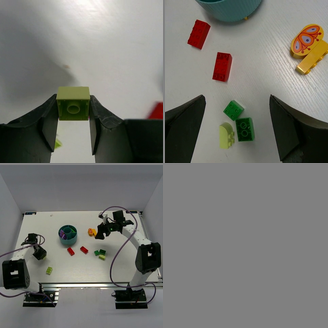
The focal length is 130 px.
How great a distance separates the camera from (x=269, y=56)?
29.0cm

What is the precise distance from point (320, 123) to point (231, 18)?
0.865 feet

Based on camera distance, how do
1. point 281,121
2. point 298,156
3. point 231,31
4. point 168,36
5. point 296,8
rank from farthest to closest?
1. point 168,36
2. point 231,31
3. point 296,8
4. point 281,121
5. point 298,156

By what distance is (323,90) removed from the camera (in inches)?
10.23

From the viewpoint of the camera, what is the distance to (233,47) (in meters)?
0.31

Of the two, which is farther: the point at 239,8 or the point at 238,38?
the point at 238,38

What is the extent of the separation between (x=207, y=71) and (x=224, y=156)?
0.679ft

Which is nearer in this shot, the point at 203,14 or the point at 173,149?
the point at 173,149

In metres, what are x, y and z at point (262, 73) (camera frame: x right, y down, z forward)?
(0.034, -0.018, 0.292)

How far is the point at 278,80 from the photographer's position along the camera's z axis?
28.3 cm

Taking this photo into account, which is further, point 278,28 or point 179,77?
point 179,77

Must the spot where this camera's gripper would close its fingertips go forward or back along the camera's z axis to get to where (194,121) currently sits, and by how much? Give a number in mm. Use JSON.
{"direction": "back", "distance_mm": 36}

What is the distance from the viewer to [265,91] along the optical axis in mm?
288

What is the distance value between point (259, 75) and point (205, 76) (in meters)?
0.14

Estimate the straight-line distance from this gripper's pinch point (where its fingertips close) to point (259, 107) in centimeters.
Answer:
15.0

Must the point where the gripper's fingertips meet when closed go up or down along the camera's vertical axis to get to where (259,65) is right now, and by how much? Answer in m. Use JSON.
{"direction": "up", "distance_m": 0.055}

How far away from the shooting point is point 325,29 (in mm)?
265

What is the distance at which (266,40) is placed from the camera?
0.963 feet

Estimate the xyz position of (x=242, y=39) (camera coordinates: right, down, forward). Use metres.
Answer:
(-0.009, -0.096, 0.308)

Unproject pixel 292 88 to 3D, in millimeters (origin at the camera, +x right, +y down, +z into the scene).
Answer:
(93, 14, 275)

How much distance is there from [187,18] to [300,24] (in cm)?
28.3

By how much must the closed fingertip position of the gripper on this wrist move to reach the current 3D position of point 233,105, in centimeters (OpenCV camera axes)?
(-1.8, 3.3, 13.5)

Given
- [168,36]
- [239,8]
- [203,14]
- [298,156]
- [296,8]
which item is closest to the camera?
[298,156]

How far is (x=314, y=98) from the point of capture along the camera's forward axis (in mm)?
263

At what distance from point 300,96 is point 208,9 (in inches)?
9.77

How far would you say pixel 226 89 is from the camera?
31.1 cm

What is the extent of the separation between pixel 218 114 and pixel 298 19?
0.27m
